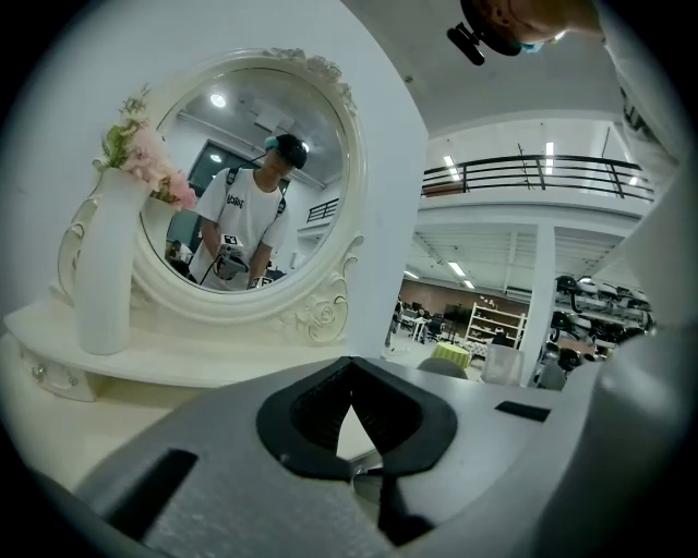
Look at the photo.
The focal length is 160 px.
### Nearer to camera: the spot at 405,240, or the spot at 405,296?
the spot at 405,240

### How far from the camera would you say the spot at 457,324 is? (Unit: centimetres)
551.5 centimetres

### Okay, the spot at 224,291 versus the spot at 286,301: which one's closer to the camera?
the spot at 224,291

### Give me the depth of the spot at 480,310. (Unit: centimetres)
524.8 centimetres

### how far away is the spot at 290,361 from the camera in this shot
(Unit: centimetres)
33.5 centimetres

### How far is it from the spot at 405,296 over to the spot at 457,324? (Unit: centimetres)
237.8 centimetres

